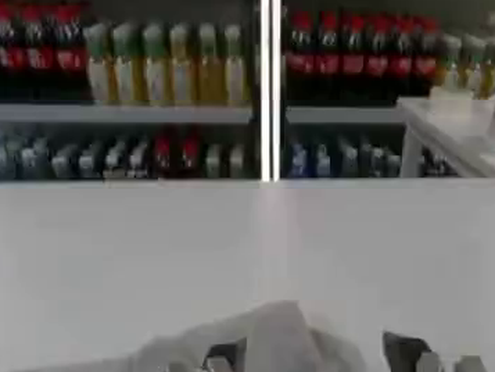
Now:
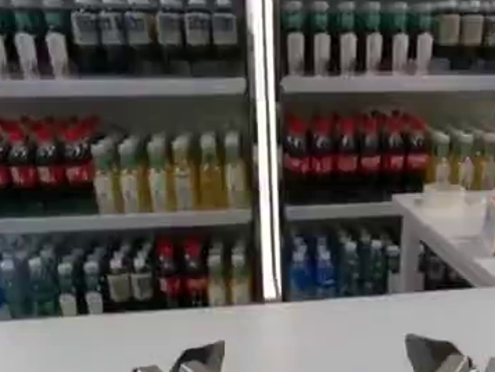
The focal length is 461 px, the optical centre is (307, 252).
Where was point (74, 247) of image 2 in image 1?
[68, 142]
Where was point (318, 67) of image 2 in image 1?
out of view
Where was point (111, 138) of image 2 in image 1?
[104, 23]
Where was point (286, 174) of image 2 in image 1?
[289, 72]
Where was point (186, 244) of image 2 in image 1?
[184, 143]
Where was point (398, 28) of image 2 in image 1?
out of view
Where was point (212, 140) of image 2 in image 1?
[212, 31]
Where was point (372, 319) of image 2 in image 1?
[375, 197]
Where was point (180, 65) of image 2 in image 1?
out of view
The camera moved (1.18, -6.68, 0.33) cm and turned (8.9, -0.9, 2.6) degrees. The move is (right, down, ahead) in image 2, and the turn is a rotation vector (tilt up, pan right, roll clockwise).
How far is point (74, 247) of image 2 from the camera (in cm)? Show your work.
Same point in image 1: (68, 142)
Lens distortion: small
Without the rotation = (68, 142) rotated by (-8.9, 0.9, -2.6) degrees = (79, 226)
Disparity in y = 226 − 247 = -21 px
Pixels from centre = 226 − 252 = -26 px
Depth = (focal length × move down − pixels from centre × move ahead) ÷ disparity = (461 × (-6.68) − (-26) × 0.33) ÷ (-21) = (-3079.48 − (-8.58)) ÷ (-21) = -3070.9 ÷ (-21) = 146.2 cm
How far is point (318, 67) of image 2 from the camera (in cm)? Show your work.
Same point in image 1: out of view, so can't triangulate
Depth by eye ≈ 127.9 cm
